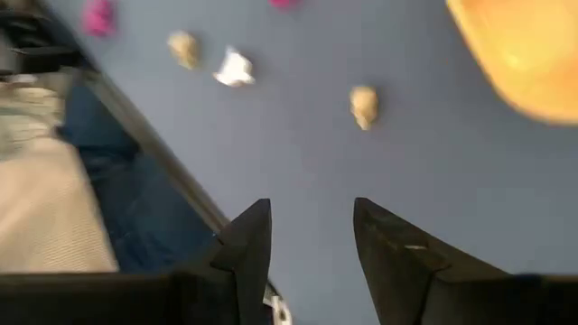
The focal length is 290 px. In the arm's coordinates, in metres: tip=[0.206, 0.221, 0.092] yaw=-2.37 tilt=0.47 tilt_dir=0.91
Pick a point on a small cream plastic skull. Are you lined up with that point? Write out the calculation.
Small cream plastic skull: pixel (364, 95)
Going straight down, the gripper lands at: (372, 137)
Offset right in the picture ~ -0.007 m
Offset up in the picture ~ 0.027 m
Picture right, in the arm's axes = (cos(yaw), sin(yaw)) = (cos(-2.37), sin(-2.37)) = (-0.717, -0.697)
Picture up, in the arm's axes = (-sin(yaw), cos(yaw)) = (0.697, -0.717)
Move = offset right * picture right + offset up * picture up = -0.007 * (-0.717, -0.697) + 0.027 * (0.697, -0.717) = (0.024, -0.014) m
Target = tip + move = (0.206, 0.221) + (0.024, -0.014) = (0.230, 0.207) m
Distance to move = sqrt(0.024**2 + (-0.014)**2) = 0.028 m
Lined up (within 0.02 m)? 0.028 >= 0.02, so no
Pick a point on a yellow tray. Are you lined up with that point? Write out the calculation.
Yellow tray: pixel (520, 32)
Going straight down, the gripper lands at: (372, 137)
Offset right in the picture ~ 0.061 m
Offset up in the picture ~ 0.062 m
Picture right, in the arm's axes = (cos(yaw), sin(yaw)) = (cos(-2.37), sin(-2.37)) = (-0.717, -0.697)
Picture up, in the arm's axes = (-sin(yaw), cos(yaw)) = (0.697, -0.717)
Move = offset right * picture right + offset up * picture up = 0.061 * (-0.717, -0.697) + 0.062 * (0.697, -0.717) = (-0.001, -0.087) m
Target = tip + move = (0.206, 0.221) + (-0.001, -0.087) = (0.205, 0.134) m
Distance to move = sqrt((-0.001)**2 + (-0.087)**2) = 0.087 m
Lined up (within 0.02 m)? 0.087 >= 0.02, so no
